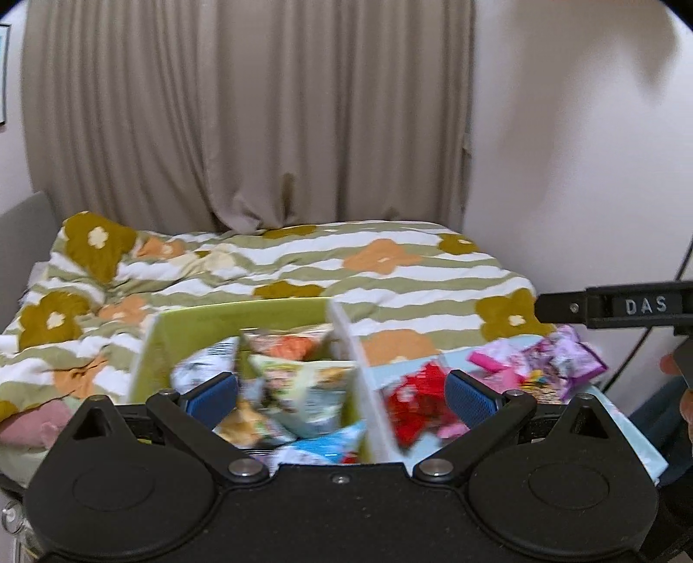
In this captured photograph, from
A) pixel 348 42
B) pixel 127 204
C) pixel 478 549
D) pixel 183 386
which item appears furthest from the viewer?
pixel 127 204

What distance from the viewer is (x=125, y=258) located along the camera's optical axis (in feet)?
3.169

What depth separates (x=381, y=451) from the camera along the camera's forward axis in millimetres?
259

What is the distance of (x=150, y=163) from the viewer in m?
1.148

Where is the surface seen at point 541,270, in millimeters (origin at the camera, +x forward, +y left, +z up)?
(1101, -791, 123)

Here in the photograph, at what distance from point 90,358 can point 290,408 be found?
26.56 inches

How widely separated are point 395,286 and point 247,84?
38.74 inches

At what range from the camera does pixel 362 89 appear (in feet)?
3.961

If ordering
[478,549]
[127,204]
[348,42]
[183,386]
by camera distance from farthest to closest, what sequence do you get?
[127,204]
[348,42]
[183,386]
[478,549]

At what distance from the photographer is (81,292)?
0.827 m

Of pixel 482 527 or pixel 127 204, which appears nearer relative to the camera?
pixel 482 527

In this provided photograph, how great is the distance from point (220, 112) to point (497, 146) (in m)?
1.183

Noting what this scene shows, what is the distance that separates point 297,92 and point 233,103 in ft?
0.868

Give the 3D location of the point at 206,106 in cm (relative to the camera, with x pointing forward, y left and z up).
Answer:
(100.7, 52.1, 75.6)

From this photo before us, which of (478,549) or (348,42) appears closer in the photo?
(478,549)

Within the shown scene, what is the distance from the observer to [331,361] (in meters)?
0.345

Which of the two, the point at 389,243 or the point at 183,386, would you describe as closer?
the point at 183,386

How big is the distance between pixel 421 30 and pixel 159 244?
1462 millimetres

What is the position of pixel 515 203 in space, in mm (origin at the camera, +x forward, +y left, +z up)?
(1180, -736, 413)

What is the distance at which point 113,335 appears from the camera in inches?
27.49

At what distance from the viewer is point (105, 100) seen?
897 mm

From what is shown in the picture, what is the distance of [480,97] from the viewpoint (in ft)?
3.948

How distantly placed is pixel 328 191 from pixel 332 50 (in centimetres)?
66.2
